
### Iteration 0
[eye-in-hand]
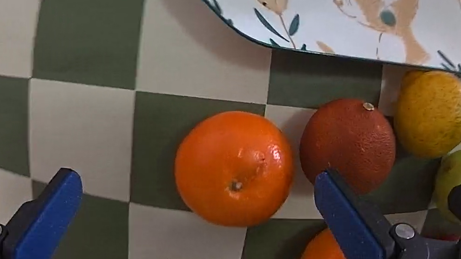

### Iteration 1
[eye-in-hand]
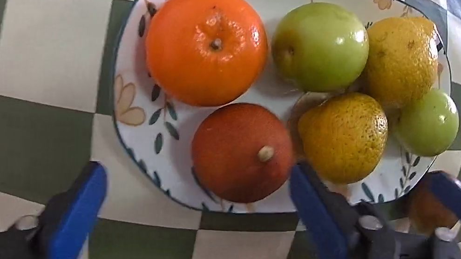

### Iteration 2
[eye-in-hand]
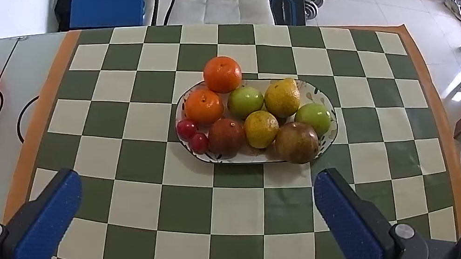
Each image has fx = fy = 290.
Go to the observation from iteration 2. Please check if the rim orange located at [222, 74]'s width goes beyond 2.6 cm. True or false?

True

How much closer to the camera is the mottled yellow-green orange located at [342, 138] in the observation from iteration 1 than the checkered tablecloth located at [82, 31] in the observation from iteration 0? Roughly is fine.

4 cm

